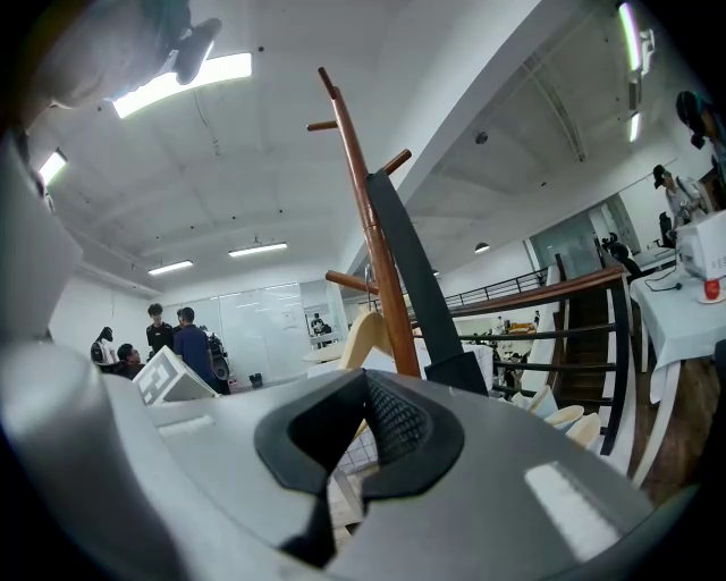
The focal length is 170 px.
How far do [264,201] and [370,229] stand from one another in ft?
12.40

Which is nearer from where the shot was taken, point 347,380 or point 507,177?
point 347,380

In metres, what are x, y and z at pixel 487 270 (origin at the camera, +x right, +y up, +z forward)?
(4.274, 0.571, 5.344)

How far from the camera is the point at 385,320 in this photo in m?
0.22

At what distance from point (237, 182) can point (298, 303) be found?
296.4 centimetres

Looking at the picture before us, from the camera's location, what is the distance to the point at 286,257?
4.39 m

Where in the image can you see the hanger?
[365,335]

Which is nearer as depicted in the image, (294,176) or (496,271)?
(294,176)

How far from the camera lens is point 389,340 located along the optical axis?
219 millimetres

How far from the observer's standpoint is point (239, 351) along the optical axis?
3.45 m

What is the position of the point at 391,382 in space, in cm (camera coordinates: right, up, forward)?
(1.4, -5.2, 8.5)

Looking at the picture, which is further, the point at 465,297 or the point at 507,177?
the point at 465,297

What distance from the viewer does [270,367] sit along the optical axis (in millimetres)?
3571

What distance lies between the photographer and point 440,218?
187.19 inches

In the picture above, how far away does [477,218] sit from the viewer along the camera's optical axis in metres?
4.80

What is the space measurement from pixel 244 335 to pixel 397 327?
4.65m

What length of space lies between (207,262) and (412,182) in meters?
5.36

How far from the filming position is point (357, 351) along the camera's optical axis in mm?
185
